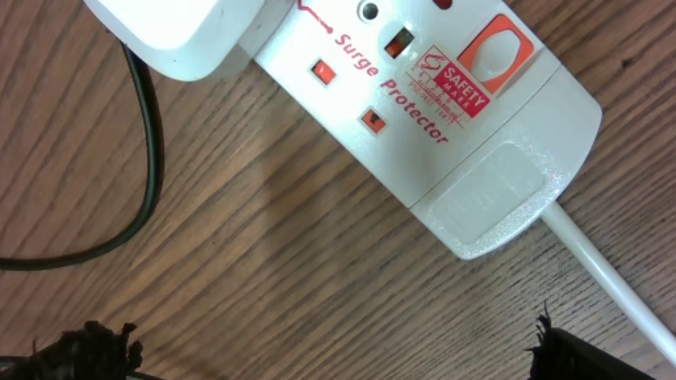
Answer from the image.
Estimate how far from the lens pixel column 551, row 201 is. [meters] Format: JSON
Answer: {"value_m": 0.135}
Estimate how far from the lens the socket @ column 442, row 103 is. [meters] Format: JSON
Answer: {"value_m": 0.131}
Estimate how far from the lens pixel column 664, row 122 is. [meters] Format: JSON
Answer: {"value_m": 0.149}
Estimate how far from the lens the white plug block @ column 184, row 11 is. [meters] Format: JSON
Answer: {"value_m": 0.102}
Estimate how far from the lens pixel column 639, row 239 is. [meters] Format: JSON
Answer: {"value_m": 0.161}
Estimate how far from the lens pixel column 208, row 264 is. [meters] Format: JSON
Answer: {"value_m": 0.192}
